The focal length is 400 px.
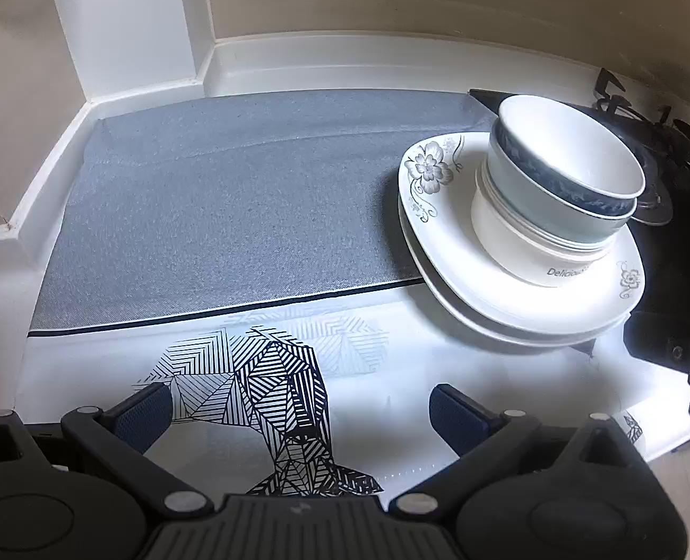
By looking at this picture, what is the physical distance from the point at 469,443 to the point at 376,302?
0.17m

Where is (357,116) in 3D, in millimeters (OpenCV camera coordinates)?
(16, -182, 414)

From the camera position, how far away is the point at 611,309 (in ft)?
0.79

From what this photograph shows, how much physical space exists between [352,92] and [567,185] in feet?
1.06

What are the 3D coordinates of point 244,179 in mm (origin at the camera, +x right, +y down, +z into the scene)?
(-90, -93, 345)

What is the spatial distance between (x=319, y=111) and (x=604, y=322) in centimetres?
35.6

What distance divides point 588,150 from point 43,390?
17.14 inches

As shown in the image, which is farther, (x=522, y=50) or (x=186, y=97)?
(x=522, y=50)

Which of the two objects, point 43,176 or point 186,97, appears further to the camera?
point 186,97

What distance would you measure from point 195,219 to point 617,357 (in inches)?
14.19

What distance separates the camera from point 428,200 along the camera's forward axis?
299 mm

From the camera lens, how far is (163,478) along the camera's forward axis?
0.06 meters

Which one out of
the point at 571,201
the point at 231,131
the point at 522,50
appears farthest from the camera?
the point at 522,50

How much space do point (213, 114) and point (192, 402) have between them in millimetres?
324

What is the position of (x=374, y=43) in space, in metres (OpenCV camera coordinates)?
(0.051, -0.356, 0.516)

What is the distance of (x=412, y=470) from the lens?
0.21 meters

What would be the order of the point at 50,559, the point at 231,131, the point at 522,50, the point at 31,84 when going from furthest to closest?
the point at 522,50, the point at 231,131, the point at 31,84, the point at 50,559

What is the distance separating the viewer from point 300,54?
0.51m

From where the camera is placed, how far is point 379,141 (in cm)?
38.7

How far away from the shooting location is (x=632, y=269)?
0.835ft

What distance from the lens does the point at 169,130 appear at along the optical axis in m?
0.38

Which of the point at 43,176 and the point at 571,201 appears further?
the point at 43,176

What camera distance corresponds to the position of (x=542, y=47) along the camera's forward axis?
0.52 m
